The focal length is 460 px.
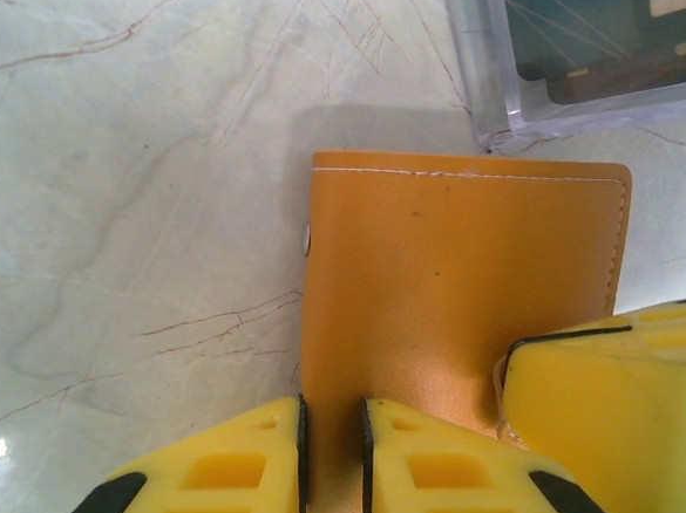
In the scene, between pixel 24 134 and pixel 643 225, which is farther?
pixel 643 225

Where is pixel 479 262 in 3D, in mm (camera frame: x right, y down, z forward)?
(26, 1, 90)

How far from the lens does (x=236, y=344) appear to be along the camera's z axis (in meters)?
0.09

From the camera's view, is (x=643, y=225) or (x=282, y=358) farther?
(x=643, y=225)

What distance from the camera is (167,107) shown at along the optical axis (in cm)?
7.7

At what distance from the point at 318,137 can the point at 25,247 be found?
54 mm

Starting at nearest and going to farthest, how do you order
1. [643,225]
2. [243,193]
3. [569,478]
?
[569,478] → [243,193] → [643,225]

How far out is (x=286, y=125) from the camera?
86mm

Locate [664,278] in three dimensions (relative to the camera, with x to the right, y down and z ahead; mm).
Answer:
(101, 7, 145)

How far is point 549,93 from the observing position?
108 mm

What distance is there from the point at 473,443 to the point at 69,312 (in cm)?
6.9

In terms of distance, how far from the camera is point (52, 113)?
0.230 feet

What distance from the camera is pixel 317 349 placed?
3.32 inches

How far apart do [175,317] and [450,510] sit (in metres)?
0.06

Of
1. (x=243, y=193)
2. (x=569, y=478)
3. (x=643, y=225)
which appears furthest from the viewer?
(x=643, y=225)

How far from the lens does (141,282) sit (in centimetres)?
8.1

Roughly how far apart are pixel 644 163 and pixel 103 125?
136 mm

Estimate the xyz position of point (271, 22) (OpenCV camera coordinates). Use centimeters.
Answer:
(-1.3, -4.2, 8.1)

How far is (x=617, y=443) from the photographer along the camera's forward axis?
6.7 centimetres

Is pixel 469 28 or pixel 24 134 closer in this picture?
pixel 24 134

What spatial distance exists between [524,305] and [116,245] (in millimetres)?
80

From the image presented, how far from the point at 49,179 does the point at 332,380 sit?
59 millimetres

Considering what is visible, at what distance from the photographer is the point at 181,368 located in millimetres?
87
